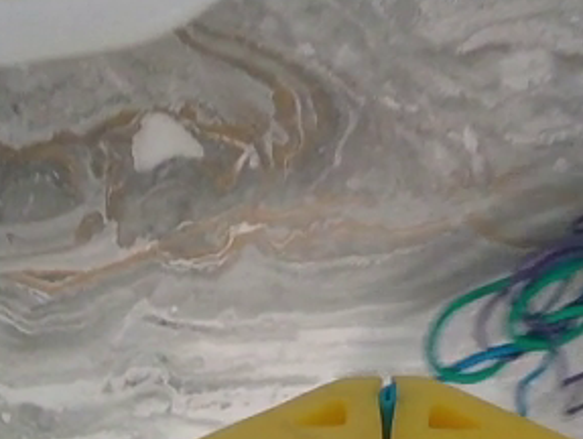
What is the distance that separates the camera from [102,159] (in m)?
0.251

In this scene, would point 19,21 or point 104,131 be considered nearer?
point 19,21

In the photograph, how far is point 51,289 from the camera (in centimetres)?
24.4

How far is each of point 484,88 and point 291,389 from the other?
12.3 centimetres

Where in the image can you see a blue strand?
(386, 401)

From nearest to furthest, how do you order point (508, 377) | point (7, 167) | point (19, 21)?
point (19, 21) < point (7, 167) < point (508, 377)

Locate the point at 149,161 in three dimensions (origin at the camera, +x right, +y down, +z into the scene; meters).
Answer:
(-0.044, -0.018, 0.253)

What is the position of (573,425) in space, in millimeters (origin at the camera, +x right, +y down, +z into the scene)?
(95, 69, 269)

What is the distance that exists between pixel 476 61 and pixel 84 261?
149 mm

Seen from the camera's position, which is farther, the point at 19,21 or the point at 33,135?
the point at 33,135

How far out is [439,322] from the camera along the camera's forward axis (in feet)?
0.868

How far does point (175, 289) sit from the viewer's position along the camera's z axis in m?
0.250

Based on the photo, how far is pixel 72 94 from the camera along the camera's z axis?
9.90 inches

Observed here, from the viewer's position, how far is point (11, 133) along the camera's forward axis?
0.247 meters

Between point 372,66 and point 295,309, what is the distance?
8.7cm

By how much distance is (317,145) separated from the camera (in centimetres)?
26.4

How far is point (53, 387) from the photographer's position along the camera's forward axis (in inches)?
9.47

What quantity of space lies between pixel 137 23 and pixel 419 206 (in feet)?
0.463
